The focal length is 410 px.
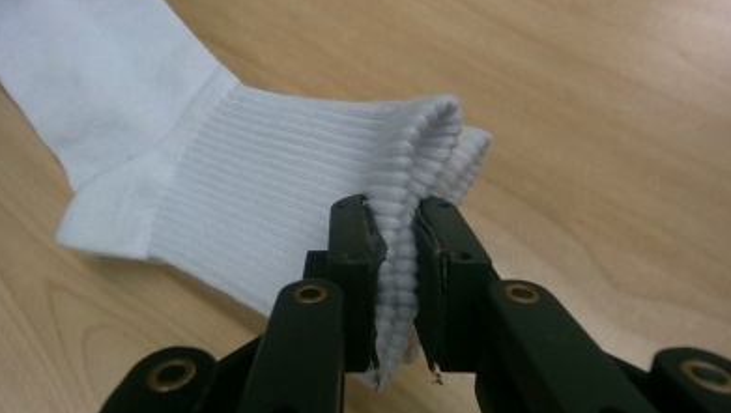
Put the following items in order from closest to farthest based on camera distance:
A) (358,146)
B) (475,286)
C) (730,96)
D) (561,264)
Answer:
(475,286) → (358,146) → (561,264) → (730,96)

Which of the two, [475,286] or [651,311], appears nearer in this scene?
[475,286]

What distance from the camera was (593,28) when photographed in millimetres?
185

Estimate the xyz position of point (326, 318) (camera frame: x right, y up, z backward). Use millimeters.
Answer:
(-6, -18, -63)

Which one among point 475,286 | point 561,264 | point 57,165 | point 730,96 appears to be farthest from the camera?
point 57,165

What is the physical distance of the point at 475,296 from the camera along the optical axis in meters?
0.07

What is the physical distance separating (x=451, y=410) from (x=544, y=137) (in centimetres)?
10.8

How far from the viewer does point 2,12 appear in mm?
196

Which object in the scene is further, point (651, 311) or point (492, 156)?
point (492, 156)

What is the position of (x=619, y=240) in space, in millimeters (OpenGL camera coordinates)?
(89, -12, -144)

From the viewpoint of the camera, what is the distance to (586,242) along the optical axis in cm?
14.5

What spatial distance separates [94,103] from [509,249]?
0.638 ft

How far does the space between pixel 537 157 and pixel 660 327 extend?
7.0 centimetres

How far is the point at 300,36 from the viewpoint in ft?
0.67

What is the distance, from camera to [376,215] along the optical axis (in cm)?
9.7

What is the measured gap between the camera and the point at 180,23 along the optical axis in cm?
19.4

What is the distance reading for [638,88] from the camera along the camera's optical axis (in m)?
0.17

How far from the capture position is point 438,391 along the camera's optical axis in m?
0.13

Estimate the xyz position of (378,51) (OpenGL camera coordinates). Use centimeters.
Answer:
(0.6, 7.4, -19.4)

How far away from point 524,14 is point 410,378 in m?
0.17

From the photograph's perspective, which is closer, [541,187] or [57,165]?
[541,187]

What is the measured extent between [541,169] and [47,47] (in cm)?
23.6

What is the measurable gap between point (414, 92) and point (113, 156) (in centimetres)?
13.7
